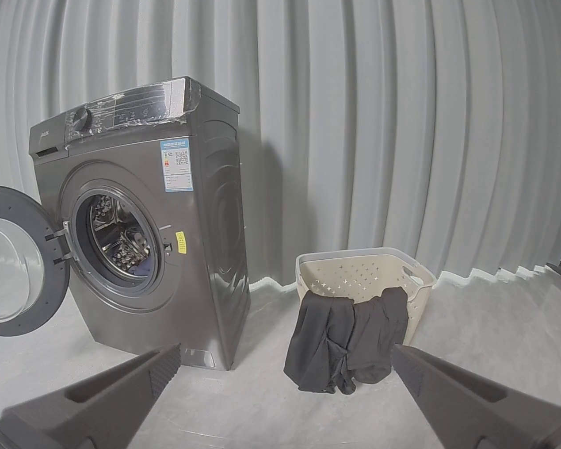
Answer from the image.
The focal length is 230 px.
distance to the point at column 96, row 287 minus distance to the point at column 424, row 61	-16.1cm
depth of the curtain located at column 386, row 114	84.8cm
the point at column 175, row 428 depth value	46.5cm
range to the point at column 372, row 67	80.8cm
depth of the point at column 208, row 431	46.9cm
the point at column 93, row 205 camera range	59.2cm
